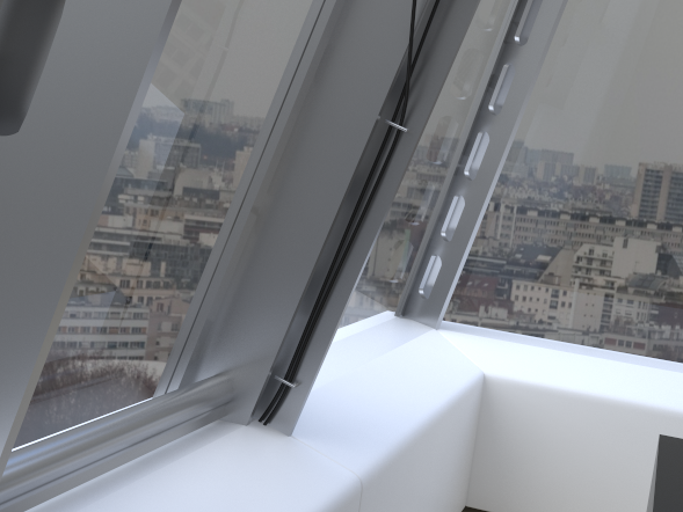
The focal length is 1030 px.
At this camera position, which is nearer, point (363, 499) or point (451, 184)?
point (363, 499)

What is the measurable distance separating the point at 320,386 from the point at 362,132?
39.1 inches

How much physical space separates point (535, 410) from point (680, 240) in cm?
96

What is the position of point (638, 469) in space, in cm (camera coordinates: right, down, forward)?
(119, 86, 406)

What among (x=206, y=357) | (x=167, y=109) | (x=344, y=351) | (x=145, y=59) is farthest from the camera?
(x=344, y=351)

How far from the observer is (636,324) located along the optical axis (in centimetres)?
451

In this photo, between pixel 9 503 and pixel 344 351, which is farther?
pixel 344 351

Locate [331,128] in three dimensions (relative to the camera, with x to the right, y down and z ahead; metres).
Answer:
(-0.02, -0.31, 2.52)

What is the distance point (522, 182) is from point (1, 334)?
341cm

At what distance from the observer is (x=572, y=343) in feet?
15.2

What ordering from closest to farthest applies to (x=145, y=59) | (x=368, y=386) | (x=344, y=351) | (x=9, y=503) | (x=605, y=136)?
1. (x=145, y=59)
2. (x=9, y=503)
3. (x=368, y=386)
4. (x=344, y=351)
5. (x=605, y=136)

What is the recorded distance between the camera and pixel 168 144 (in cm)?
206

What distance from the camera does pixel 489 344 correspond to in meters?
4.50

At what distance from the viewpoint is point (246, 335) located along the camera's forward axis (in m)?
2.62

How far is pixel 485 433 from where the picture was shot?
14.0ft

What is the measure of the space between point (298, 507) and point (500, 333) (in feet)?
8.44

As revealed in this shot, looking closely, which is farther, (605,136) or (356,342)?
(605,136)

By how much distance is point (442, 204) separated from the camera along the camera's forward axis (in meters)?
4.55

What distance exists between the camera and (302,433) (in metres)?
2.75

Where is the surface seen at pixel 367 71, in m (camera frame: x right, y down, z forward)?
(0.06, -0.44, 2.48)

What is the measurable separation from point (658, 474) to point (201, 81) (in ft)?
4.18

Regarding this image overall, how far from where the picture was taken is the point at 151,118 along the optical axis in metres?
1.96

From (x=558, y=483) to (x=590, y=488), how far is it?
13cm
